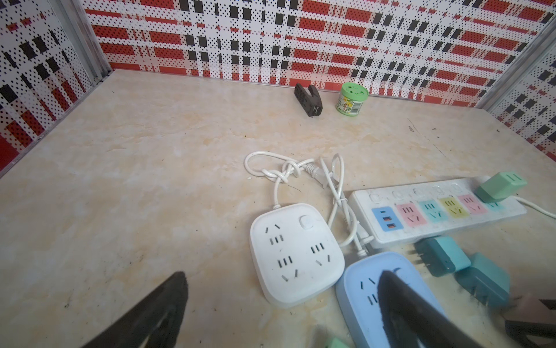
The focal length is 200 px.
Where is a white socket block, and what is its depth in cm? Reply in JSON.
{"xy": [296, 253], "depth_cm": 22.1}
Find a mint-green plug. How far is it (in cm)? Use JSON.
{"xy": [504, 184], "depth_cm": 29.4}
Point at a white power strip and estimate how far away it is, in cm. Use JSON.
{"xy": [406, 213], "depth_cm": 28.3}
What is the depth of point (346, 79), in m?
0.625
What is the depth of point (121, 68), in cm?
51.1
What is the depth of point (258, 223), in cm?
23.8
